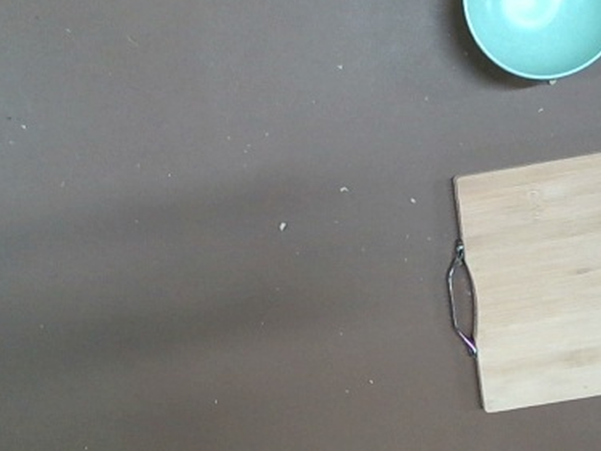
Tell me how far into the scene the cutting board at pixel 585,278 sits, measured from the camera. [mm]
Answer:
Approximately 560 millimeters
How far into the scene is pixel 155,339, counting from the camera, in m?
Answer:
Approximately 0.615 meters
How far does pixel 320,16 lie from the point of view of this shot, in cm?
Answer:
Approximately 54.4 centimeters
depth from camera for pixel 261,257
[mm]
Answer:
Approximately 591 millimeters
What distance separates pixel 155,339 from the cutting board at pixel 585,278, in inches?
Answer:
Approximately 16.4 inches
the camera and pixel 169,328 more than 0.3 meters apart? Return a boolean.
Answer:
True
